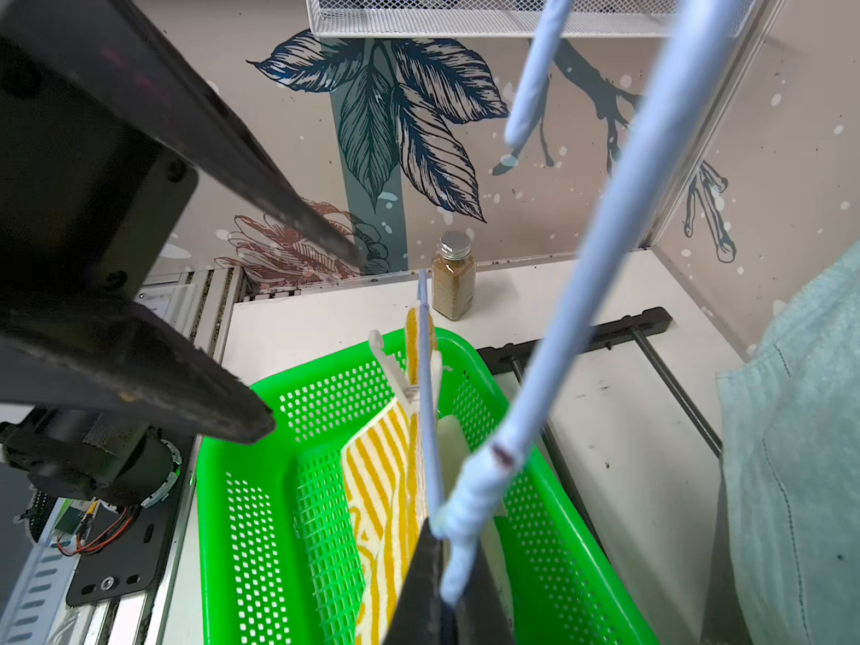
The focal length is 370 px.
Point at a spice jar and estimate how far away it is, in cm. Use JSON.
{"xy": [452, 274], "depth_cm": 48.7}
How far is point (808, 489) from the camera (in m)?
0.233
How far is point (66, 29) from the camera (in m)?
0.074
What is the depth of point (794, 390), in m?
0.269
